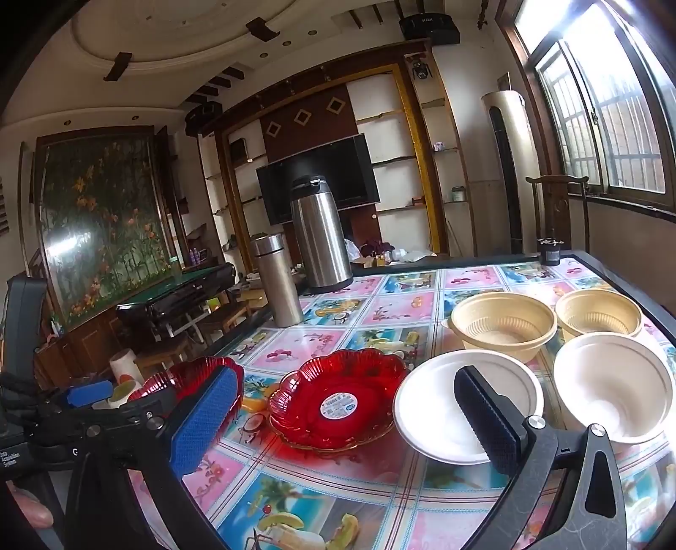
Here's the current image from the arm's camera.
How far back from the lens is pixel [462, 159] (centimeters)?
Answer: 189.7 cm
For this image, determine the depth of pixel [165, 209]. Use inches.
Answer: 110.4 in
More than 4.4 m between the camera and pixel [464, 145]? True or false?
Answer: False
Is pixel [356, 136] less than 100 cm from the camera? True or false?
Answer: False
